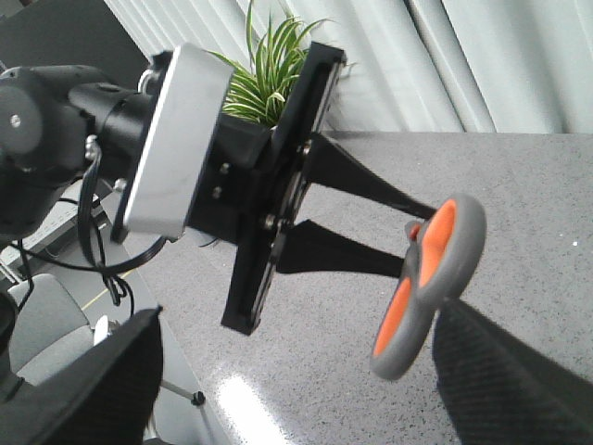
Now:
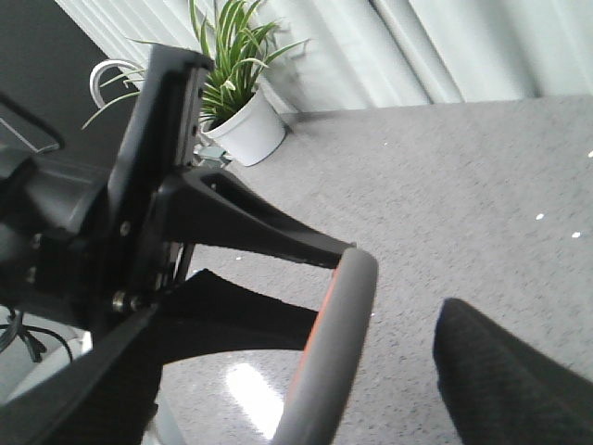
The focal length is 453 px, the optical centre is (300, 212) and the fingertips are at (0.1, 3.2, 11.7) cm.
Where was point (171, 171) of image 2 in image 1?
[309, 135]
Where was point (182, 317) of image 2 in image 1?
[306, 241]
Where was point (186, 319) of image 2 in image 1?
[310, 242]
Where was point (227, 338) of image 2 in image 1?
[337, 260]
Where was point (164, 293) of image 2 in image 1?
[289, 228]
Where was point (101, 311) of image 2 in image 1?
[252, 229]
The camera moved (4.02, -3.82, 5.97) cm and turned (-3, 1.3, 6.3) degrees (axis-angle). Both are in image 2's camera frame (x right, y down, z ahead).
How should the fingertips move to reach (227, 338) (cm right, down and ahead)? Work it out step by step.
Same point in image 1: (337, 260)
Lens distortion: small
Without the rotation = (337, 260) rotated by (3, -1.3, -6.3) degrees = (330, 232)
Shift in y = 232 − 338 = -106 px
Pixels from centre = 232 − 212 = 20 px
Depth = (focal length × move down − pixels from centre × move ahead) / shift = (453 × (-3.82) − 20 × 5.97) / (-106) = (-1730.46 − 119.4) / (-106) = -1849.86 / (-106) = 17.5 cm
Right of the camera = (x − centre x) × depth / focal length = (227 − 300) × 17.5 / 453 = -2.8 cm
Down from the camera = (y − centre y) × depth / focal length = (338 − 212) × 17.5 / 453 = 4.9 cm
Offset = (right, down, depth) − fingertips = (-2.8, 4.9, 17.5) − (0.1, 3.2, 11.7) = (-2.9, 1.7, 5.8) cm
Would closing now pinch that exact spot? no
